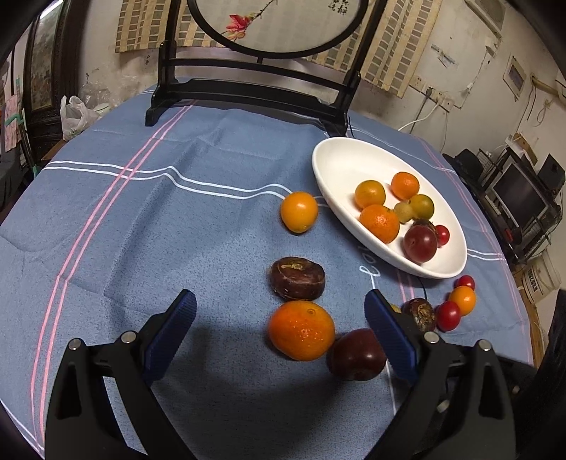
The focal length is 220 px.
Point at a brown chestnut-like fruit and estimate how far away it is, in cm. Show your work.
Position in the image: (298, 278)
Opposite edges: (269, 278), (325, 279)
Size in the image = sqrt((325 - 269)^2 + (279 - 278)^2) = 56 px
True size ≈ 4.0 cm
Distance from the camera = focal length * true size / size in the image = 220 * 4.0 / 56 = 15.7 cm
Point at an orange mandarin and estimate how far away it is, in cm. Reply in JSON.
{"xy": [301, 330], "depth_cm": 11.7}
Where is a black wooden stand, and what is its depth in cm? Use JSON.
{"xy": [247, 92], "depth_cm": 33.3}
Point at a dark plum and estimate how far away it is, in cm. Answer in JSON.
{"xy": [356, 354], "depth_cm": 11.5}
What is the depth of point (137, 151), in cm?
22.7
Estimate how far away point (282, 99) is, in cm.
34.7
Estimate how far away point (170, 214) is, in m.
0.18
